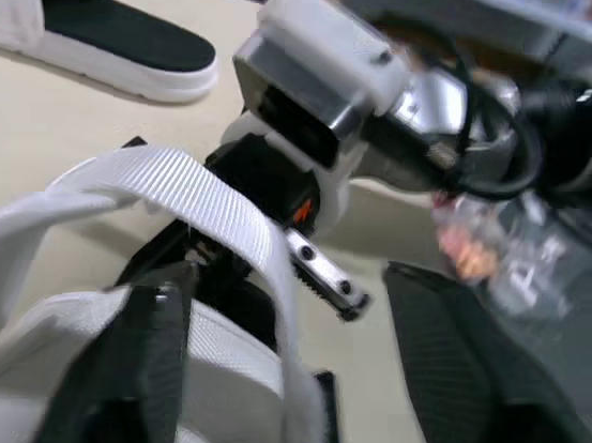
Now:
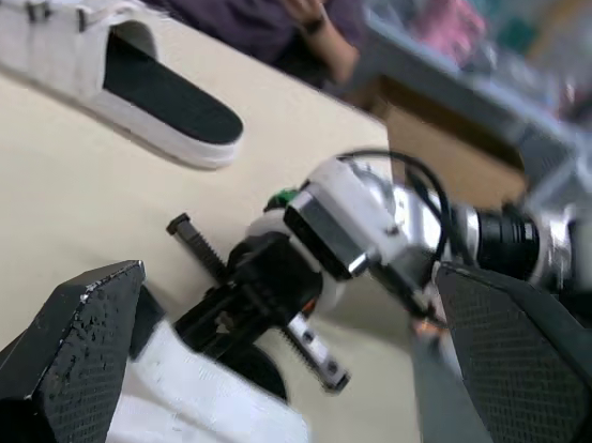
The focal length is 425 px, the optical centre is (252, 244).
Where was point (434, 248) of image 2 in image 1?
[458, 127]
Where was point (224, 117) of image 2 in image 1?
[190, 43]
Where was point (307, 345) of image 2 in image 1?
[307, 261]
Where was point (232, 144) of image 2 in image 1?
[204, 71]
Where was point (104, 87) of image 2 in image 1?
[47, 28]
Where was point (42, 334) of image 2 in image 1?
on the gripper
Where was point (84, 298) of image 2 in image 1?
on the gripper
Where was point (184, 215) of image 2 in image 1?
[139, 138]
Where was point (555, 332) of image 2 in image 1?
on the gripper
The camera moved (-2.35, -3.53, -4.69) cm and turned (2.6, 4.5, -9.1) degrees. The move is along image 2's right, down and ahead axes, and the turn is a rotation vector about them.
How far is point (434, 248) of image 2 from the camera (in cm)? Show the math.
In image 1: (458, 127)
Lens distortion: small
With the camera's turn undone = (458, 127) rotated by (-2.6, -4.5, 9.1) degrees = (430, 181)
Shift in y = 181 - 248 = -67 px
Pixels from centre = 181 - 244 = -63 px
Depth = (focal length * move down - pixels from centre * move ahead) / shift = (425 * (-3.53) - (-63) * (-4.69)) / (-67) = (-1500.25 - 295.47) / (-67) = -1795.72 / (-67) = 26.8 cm
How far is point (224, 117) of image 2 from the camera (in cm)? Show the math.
In image 1: (190, 43)
Lens distortion: small
With the camera's turn undone = (190, 43) rotated by (-2.6, -4.5, 9.1) degrees = (188, 54)
Shift in y = 54 - 117 = -63 px
Pixels from centre = 54 - 244 = -190 px
Depth = (focal length * move down - pixels from centre * move ahead) / shift = (425 * (-3.53) - (-190) * (-4.69)) / (-63) = (-1500.25 - 891.1) / (-63) = -2391.35 / (-63) = 38.0 cm
